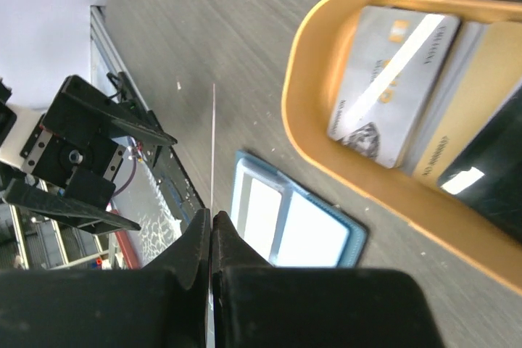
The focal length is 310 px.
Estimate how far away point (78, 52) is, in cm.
76.5
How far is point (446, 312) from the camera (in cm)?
19.7
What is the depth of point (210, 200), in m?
0.426
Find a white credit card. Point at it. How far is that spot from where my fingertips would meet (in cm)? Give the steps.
Where the fingertips would meet: at (210, 216), depth ≈ 14.9 cm
White credit card: at (403, 38), depth ≈ 17.0 cm
Forward = object depth - fingertip depth = 17.0 - 14.9 = 2.1 cm
Right of the fingertips ≈ 10.5 cm
Down from the fingertips ≈ -9.5 cm
Distance = √(forward² + right² + down²) = √(2.1² + 10.5² + (-9.5)²) = 14.3 cm
